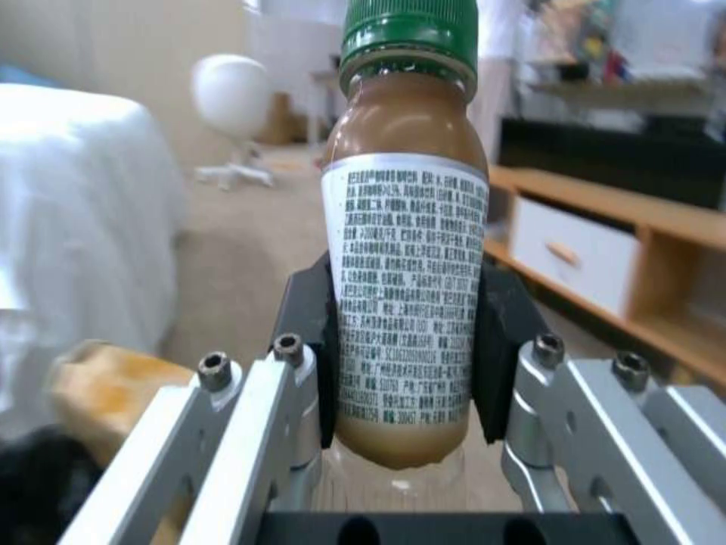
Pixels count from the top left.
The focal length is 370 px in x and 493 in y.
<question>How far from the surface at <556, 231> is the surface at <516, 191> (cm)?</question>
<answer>Just about 22.3 centimetres.</answer>
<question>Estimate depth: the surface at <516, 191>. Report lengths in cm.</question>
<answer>145.6 centimetres.</answer>
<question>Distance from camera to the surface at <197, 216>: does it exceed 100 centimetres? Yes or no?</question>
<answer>yes</answer>
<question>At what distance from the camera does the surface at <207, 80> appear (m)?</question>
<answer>Close to 2.405 metres.</answer>
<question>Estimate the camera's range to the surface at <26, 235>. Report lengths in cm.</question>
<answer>Estimated at 47.9 centimetres.</answer>
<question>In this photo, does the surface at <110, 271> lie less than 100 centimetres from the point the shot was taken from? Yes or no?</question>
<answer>yes</answer>
